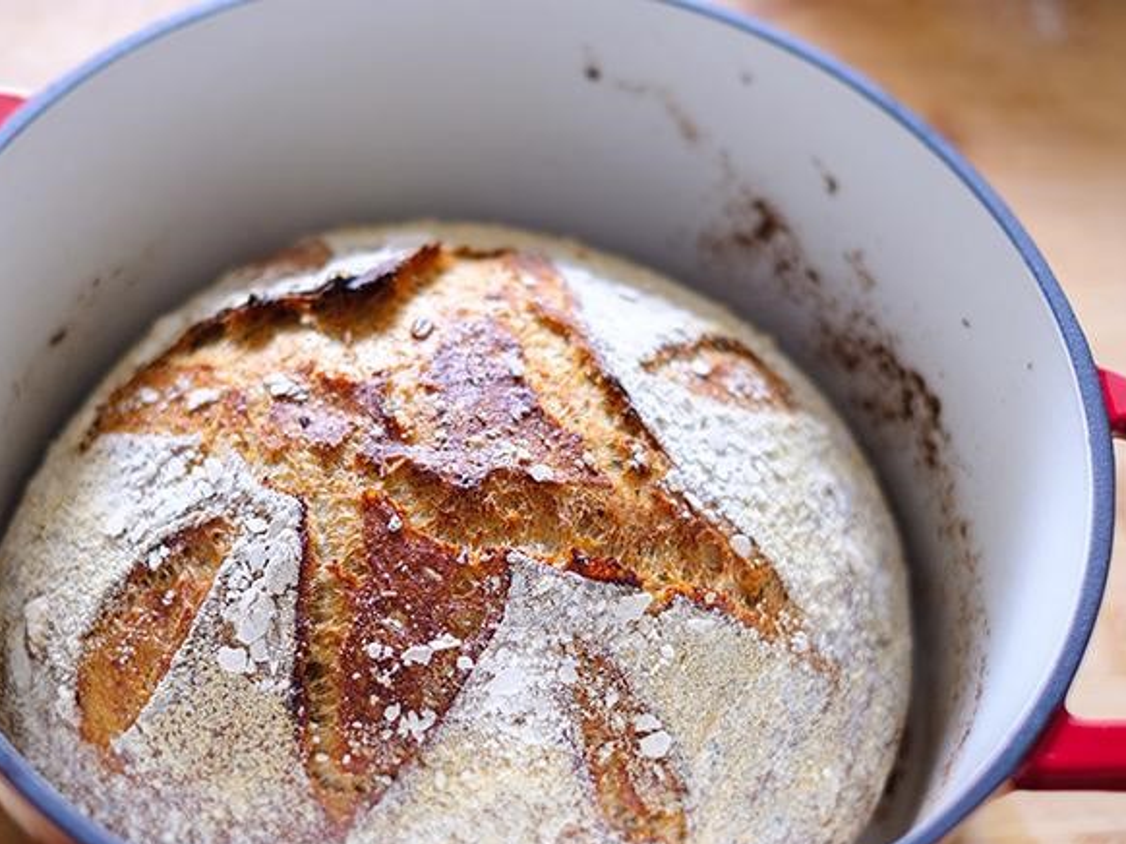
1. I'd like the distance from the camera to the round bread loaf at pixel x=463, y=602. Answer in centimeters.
53.5 centimeters
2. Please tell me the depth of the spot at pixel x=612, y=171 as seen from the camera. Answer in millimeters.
652 millimeters
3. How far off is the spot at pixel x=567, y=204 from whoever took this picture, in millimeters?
663 millimeters
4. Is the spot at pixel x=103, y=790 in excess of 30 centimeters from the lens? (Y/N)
Y
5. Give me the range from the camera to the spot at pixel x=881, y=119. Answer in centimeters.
59.1 centimeters
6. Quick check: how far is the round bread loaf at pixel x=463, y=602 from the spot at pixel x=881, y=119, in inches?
6.5 inches
